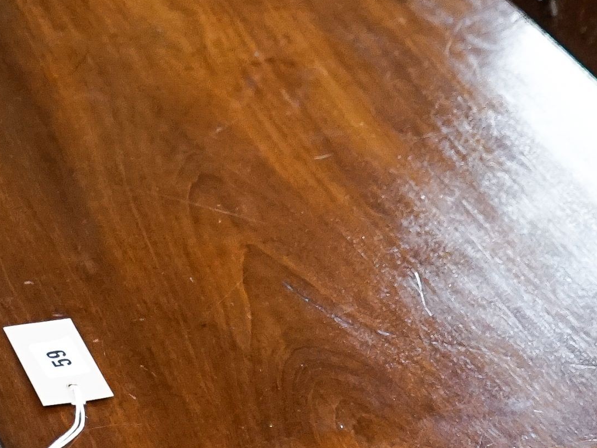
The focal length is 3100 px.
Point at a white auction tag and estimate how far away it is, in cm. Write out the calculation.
Pixel: (58, 362)
Endpoints: (6, 325), (107, 400)
Apparent span = √((107 − 6)² + (400 − 325)²) = 126 px
Real span ≈ 7.3 cm
Distance from the camera = focal length × real span / apparent span = 3100 × 7.3 / 126 = 179.6 cm
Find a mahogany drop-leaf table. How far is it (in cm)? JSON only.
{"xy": [170, 197], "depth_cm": 197.2}
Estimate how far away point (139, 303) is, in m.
1.883
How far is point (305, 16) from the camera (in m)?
2.174
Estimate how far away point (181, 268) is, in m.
1.915
